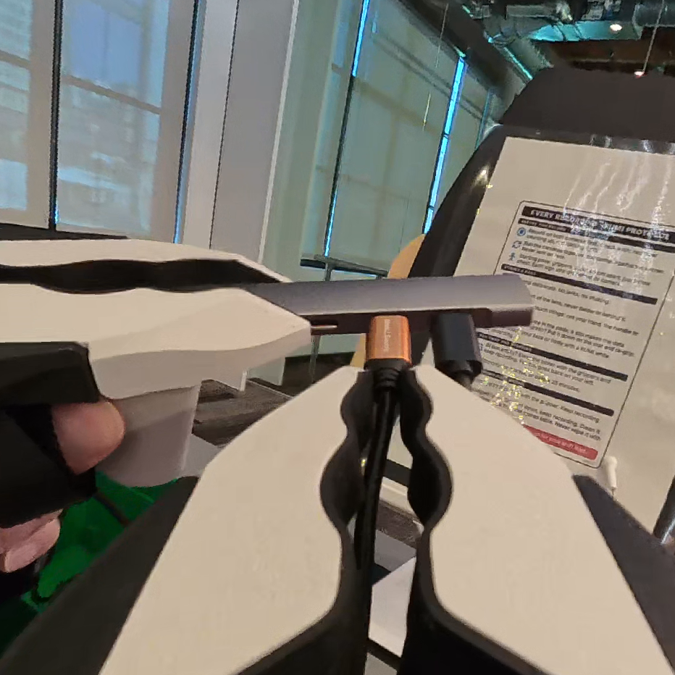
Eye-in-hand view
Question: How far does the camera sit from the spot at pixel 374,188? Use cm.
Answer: 513.6 centimeters from the camera.

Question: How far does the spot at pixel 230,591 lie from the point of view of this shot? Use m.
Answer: 0.073 meters from the camera.

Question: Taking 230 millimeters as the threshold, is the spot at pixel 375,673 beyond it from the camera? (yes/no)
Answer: yes

